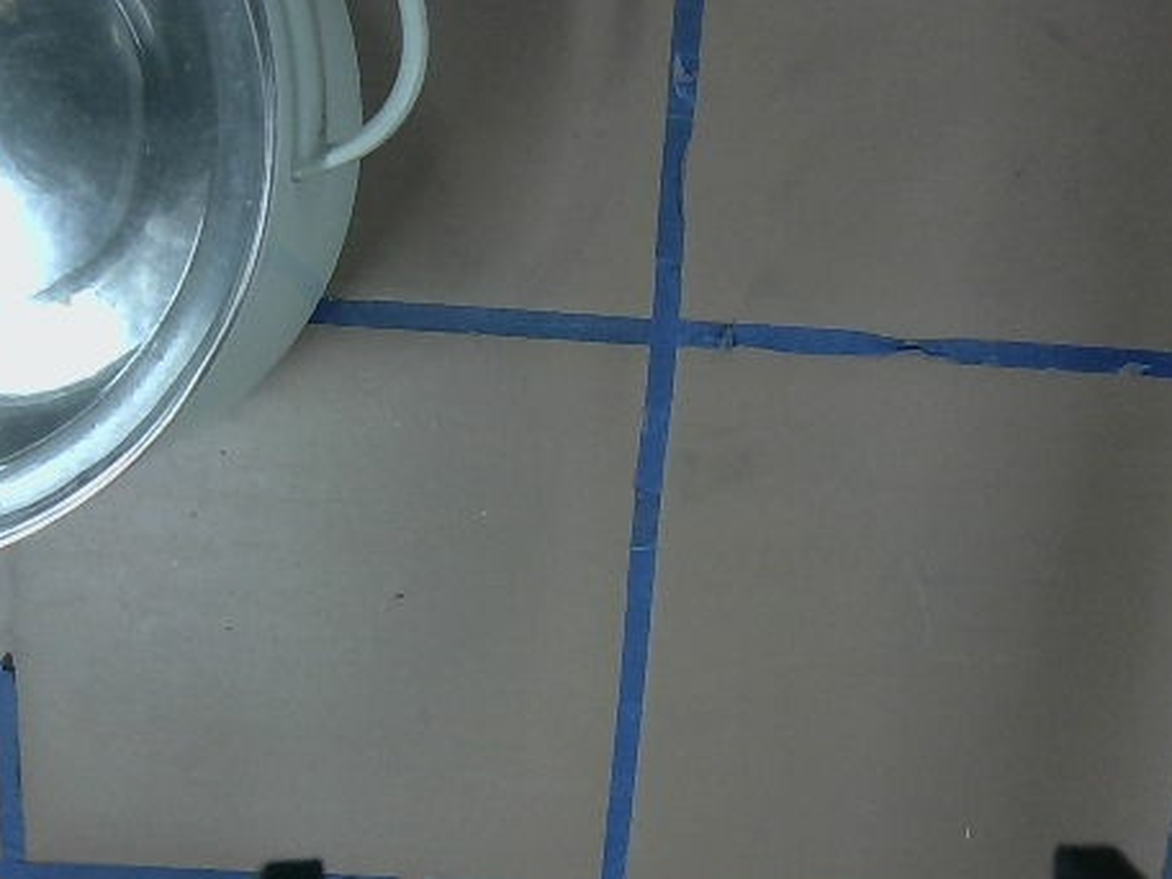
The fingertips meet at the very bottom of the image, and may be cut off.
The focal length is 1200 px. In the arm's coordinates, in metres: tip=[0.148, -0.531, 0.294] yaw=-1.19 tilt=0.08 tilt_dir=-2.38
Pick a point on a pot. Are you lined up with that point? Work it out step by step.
Pot: at (70, 137)
Where the gripper would land: (603, 457)
Error right in the image: about -0.164 m
Error up in the image: about 0.116 m
Image right, in the arm's axes = (cos(yaw), sin(yaw)) = (cos(-1.19), sin(-1.19)) = (0.372, -0.928)
Image up, in the arm's axes = (-sin(yaw), cos(yaw)) = (0.928, 0.372)
Move = error right * image right + error up * image up = -0.164 * (0.372, -0.928) + 0.116 * (0.928, 0.372) = (0.047, 0.195) m
Goal = tip + move = (0.148, -0.531) + (0.047, 0.195) = (0.195, -0.336) m
Distance to move = sqrt(0.047^2 + 0.195^2) = 0.201 m
Lined up (within 0.02 m)? 0.201 >= 0.02, so no
